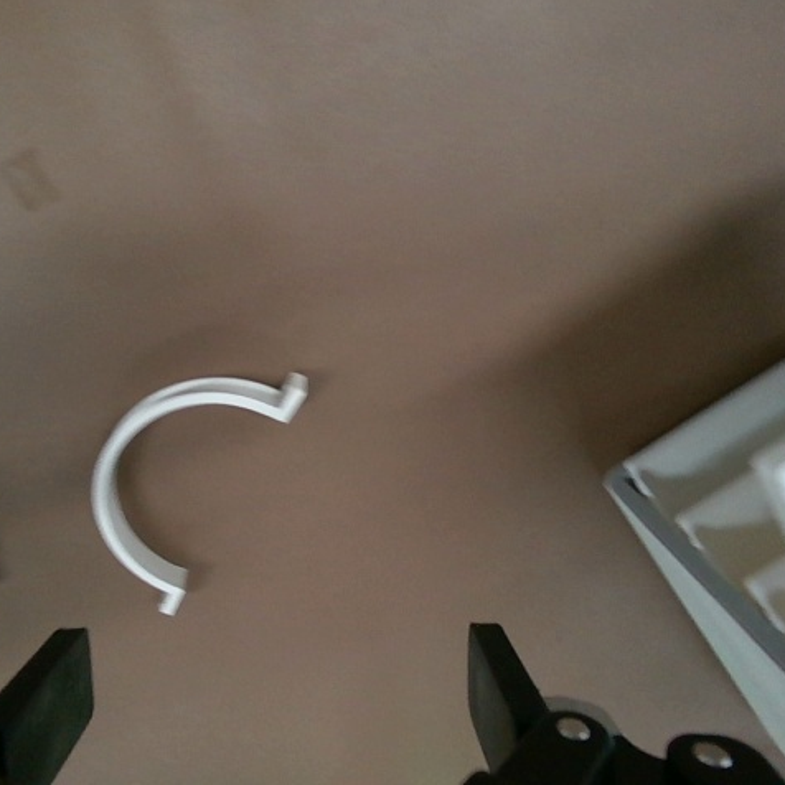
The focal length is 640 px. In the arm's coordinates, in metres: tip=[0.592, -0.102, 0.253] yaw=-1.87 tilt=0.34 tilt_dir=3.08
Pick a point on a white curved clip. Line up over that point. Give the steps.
White curved clip: at (279, 404)
Spot straight below the gripper: (271, 330)
Offset right in the image ≈ 0.003 m
Offset up in the image ≈ -0.043 m
Image right, in the arm's axes = (cos(yaw), sin(yaw)) = (cos(-1.87), sin(-1.87)) = (-0.295, -0.956)
Image up, in the arm's axes = (-sin(yaw), cos(yaw)) = (0.956, -0.295)
Move = offset right · image right + offset up · image up = 0.003 · (-0.295, -0.956) + (-0.043) · (0.956, -0.295) = (-0.042, 0.010) m
Goal = tip + move = (0.592, -0.102) + (-0.042, 0.010) = (0.550, -0.092) m
Distance to move = √((-0.042)² + 0.010²) = 0.043 m
Already lined up (within 0.02 m)? 0.043 ≥ 0.02, so no
